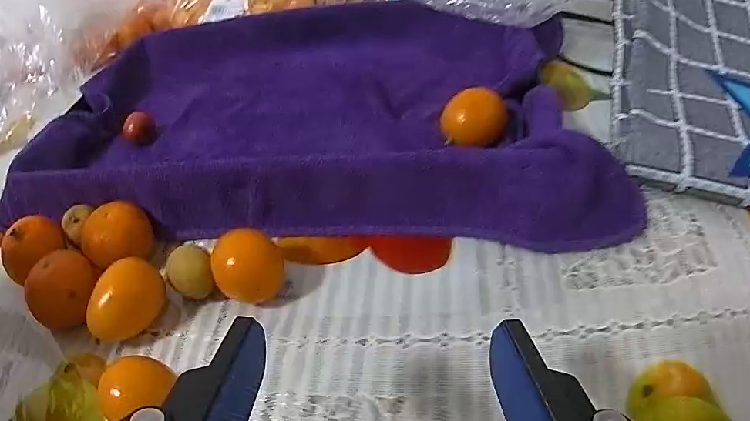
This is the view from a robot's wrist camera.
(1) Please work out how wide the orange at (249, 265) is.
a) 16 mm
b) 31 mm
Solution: b) 31 mm
